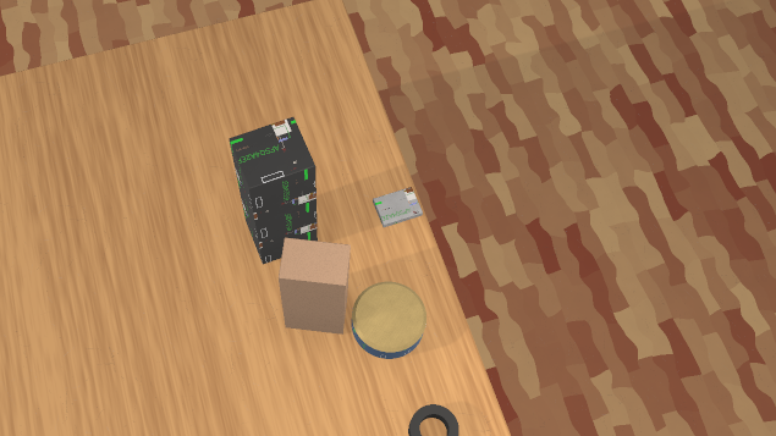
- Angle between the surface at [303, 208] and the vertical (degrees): 0
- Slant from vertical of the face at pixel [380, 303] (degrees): 90
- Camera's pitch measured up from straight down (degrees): 26
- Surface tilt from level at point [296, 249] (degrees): 0
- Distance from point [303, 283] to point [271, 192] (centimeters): 10.0
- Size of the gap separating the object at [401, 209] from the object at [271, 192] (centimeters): 8.4
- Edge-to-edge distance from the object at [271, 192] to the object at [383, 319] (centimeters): 8.9
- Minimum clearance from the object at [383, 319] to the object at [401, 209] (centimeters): 8.3
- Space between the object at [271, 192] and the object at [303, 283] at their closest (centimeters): 4.6
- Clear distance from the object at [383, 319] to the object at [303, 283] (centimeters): 0.8
